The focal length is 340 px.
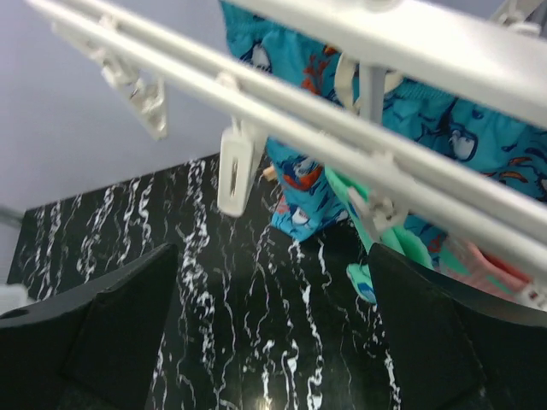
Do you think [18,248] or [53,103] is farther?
[18,248]

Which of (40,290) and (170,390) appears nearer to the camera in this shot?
(170,390)

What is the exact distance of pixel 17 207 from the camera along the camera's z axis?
86.0cm

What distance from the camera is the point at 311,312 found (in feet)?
1.79

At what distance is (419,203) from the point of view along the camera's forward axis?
0.11 meters

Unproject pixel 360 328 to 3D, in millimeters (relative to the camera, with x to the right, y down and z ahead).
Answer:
(128, 184, 512)

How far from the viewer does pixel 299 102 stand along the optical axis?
121 mm

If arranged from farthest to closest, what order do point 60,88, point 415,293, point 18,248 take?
1. point 18,248
2. point 60,88
3. point 415,293

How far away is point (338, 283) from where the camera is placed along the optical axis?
0.55m

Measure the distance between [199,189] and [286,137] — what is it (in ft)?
2.06

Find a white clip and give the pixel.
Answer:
(233, 171)

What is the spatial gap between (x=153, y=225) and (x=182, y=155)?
167 mm

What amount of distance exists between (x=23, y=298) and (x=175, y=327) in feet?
0.95

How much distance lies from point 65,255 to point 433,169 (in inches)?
33.85

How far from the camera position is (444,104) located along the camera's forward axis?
0.837ft

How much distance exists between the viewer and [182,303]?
2.043 feet

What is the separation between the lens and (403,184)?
11.0 centimetres

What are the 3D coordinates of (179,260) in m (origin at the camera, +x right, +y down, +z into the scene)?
(-0.192, 0.104, 0.664)

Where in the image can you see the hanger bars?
[343, 144]
